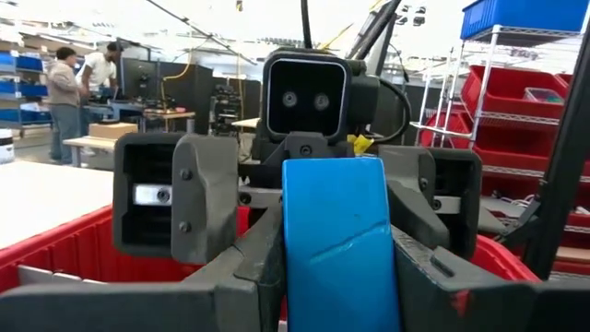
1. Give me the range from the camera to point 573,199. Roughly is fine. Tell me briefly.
Depth: 0.4 m.
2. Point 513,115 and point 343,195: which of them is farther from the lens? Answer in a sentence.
Point 513,115 is further away.
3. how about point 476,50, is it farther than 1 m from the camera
Yes.
